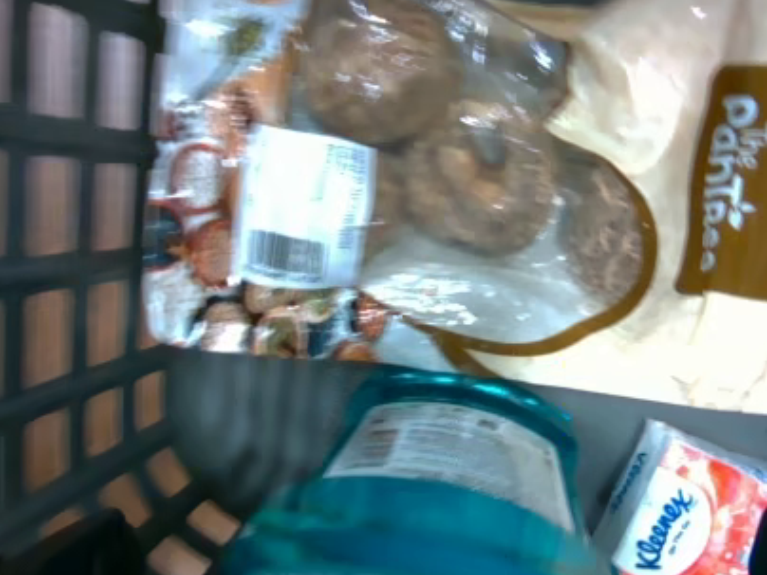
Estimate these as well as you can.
**If the two were slid sideways, each keeping its distance from the camera, until they overlapped in the picture, which of the barcode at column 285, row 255 or the mouthwash bottle at column 412, row 560 would be partly hidden?
A. the barcode
B. the mouthwash bottle**
A

**A bar sliding in from the right side of the image would reach which one last, the mouthwash bottle at column 412, row 560 or the barcode?
A. the mouthwash bottle
B. the barcode**
B

**Reading the image from right to left, which do you come to first, the mouthwash bottle at column 412, row 560 or the barcode?
A. the mouthwash bottle
B. the barcode**
A

**If the camera were focused on the mouthwash bottle at column 412, row 560, would switching to the barcode mean focusing nearer?
A. no
B. yes**
A

